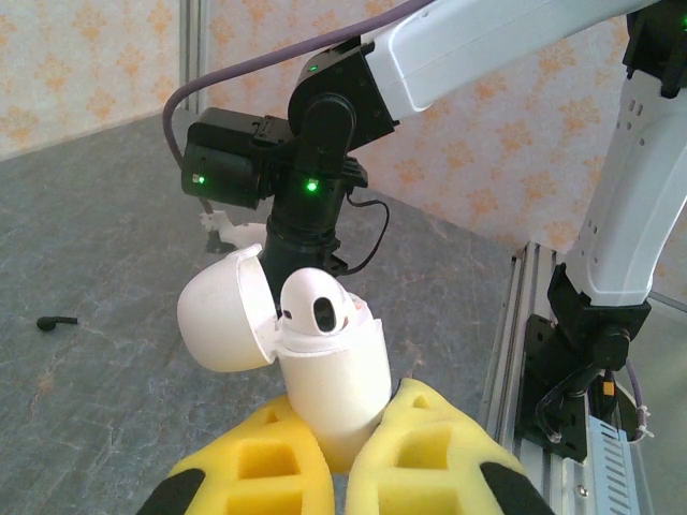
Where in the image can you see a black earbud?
(56,321)

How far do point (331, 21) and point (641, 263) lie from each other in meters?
0.59

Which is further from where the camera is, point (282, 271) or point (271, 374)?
point (271, 374)

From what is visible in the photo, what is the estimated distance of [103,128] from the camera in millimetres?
719

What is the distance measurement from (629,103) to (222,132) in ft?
1.00

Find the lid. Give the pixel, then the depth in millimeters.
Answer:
[219, 317], 71 millimeters

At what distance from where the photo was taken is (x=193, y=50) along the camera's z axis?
0.81m

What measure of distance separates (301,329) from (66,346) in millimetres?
404

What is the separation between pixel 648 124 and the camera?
0.986ft

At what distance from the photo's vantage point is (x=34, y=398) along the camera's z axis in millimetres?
344

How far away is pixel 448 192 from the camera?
2.512 ft

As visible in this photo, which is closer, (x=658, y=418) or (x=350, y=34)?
(x=350, y=34)

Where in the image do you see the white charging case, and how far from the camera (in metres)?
(335,370), 0.071 metres

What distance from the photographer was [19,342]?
1.244 feet

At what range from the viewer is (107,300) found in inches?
17.21

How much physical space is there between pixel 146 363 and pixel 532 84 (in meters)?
0.64

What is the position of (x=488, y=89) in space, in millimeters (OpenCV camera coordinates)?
(235, -264, 656)

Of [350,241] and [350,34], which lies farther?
[350,241]

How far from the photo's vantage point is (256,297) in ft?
0.24

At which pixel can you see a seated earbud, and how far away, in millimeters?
(315, 307), 72 millimeters

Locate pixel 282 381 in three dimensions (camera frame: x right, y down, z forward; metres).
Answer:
(-0.054, 0.120, 0.411)
